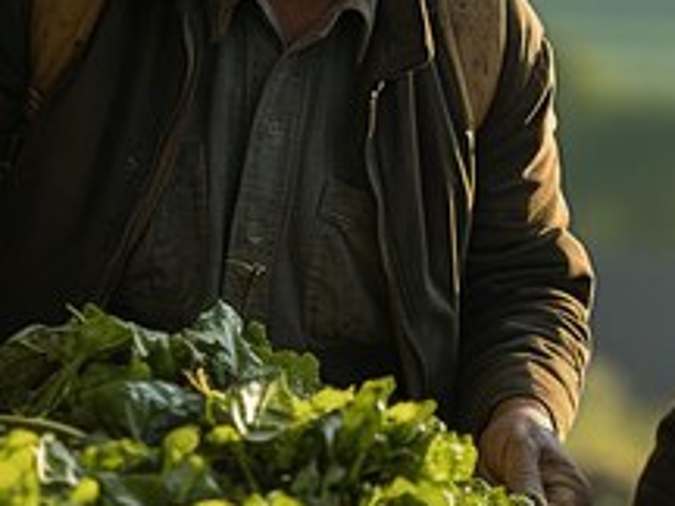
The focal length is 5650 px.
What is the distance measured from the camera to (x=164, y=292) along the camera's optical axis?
8.57 meters

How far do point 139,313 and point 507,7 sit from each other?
88 centimetres

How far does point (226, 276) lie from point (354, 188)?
0.31 meters

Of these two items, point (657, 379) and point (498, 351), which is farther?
point (657, 379)

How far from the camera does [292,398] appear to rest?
6889 mm

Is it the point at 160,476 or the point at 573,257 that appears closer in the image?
the point at 160,476

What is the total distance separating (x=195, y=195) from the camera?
8.57m

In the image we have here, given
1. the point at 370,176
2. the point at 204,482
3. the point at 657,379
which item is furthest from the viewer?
the point at 657,379

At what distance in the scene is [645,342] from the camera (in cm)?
7244

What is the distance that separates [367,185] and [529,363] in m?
0.37

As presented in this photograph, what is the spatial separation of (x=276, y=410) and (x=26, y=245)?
193 cm

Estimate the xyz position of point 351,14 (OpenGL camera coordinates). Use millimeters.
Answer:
(22, 370, -8741)

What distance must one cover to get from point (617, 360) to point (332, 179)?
61.6 metres

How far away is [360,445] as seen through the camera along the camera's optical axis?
6673mm

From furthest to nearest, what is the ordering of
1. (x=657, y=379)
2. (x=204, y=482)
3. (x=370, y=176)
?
(x=657, y=379) → (x=370, y=176) → (x=204, y=482)

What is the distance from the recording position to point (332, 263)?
8.70 m

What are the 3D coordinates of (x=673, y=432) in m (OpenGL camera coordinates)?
(0.50, -0.27, -8.40)

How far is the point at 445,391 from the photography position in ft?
29.2

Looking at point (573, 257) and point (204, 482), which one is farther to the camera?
point (573, 257)

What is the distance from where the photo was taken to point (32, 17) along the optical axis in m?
8.72

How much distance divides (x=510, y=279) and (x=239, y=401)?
239 cm

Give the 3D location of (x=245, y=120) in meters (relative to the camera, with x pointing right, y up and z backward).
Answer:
(-0.14, 0.20, -8.67)

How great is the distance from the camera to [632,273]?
78.6 meters
